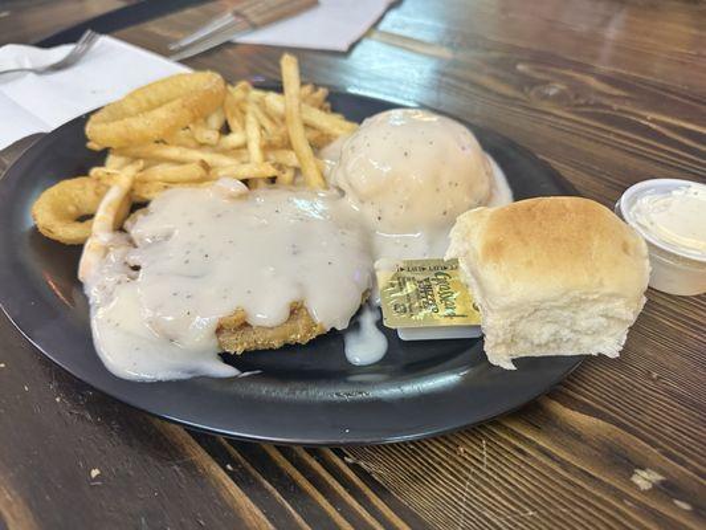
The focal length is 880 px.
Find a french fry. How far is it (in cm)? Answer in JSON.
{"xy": [298, 123], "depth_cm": 40.3}
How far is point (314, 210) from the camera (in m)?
0.37
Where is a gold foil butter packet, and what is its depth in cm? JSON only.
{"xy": [424, 294], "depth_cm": 33.6}
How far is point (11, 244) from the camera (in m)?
0.35
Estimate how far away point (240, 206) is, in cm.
36.2
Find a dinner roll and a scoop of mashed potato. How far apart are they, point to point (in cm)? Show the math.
Dinner roll: at (553, 277), depth ~ 30.4 cm
Scoop of mashed potato: at (412, 171), depth ~ 37.9 cm
Offset in the image plane ~ 6.2 cm
Depth offset = 37.9 - 30.4 = 7.5 cm
Total distance = sqrt(offset in the image plane**2 + depth offset**2) = sqrt(6.2**2 + 7.5**2) = 9.7 cm
